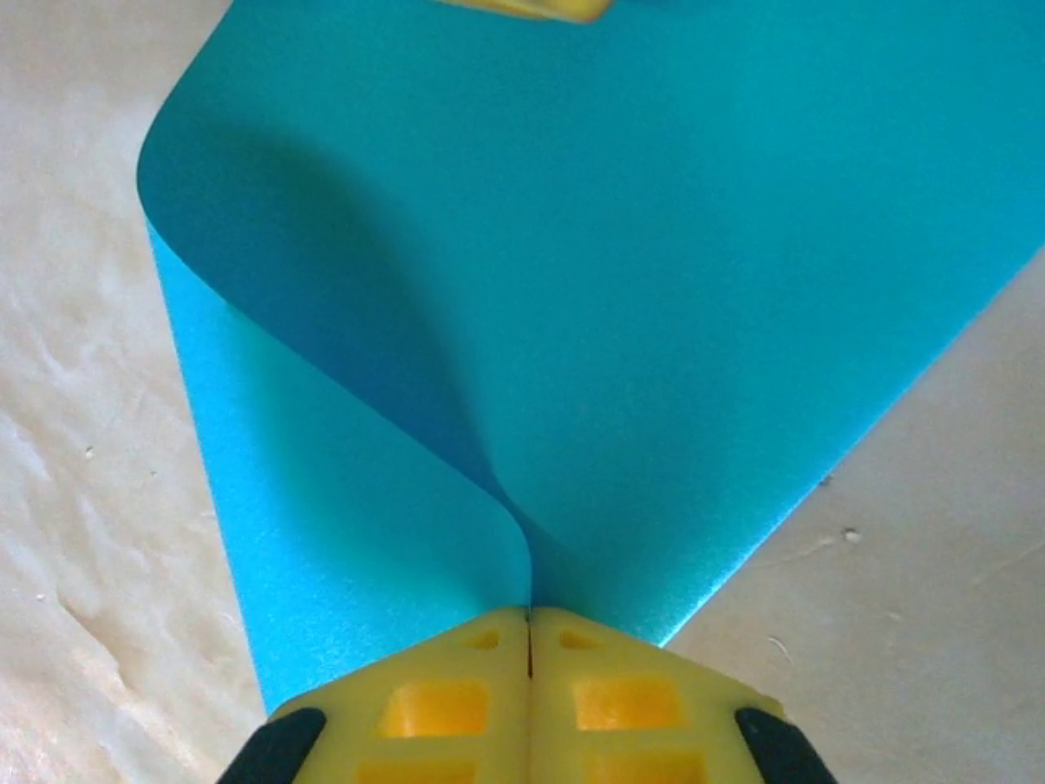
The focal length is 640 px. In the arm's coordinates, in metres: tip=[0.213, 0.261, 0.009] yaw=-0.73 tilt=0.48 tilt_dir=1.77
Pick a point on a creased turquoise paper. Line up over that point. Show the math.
Creased turquoise paper: at (539, 302)
Where the gripper would land: (530, 637)
Gap right in the image: about 0.002 m
Gap up in the image: about 0.049 m
Image right, in the arm's axes = (cos(yaw), sin(yaw)) = (cos(-0.73), sin(-0.73)) = (0.745, -0.667)
Image up, in the arm's axes = (-sin(yaw), cos(yaw)) = (0.667, 0.745)
Move = gap right * image right + gap up * image up = 0.002 * (0.745, -0.667) + 0.049 * (0.667, 0.745) = (0.034, 0.035) m
Target = tip + move = (0.213, 0.261) + (0.034, 0.035) = (0.247, 0.296) m
Distance to move = sqrt(0.034^2 + 0.035^2) = 0.049 m
Lined up before moving (within 0.02 m)? 0.049 >= 0.02, so no
